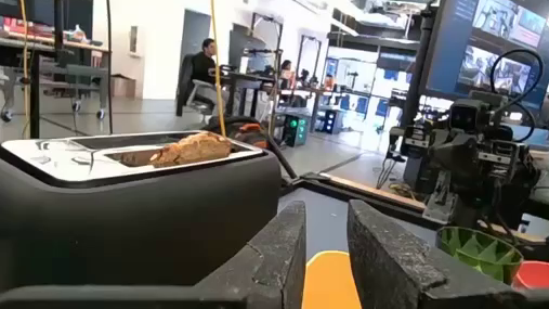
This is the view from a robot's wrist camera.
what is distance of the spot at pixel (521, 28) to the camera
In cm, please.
101.2 centimeters.
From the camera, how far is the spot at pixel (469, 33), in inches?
36.7 inches.
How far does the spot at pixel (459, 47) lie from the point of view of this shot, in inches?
36.7 inches.
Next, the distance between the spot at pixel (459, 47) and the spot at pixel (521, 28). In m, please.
0.268 meters.
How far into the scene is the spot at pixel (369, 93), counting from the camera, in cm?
512.7 centimeters.
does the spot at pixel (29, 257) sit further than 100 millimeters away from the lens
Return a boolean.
True
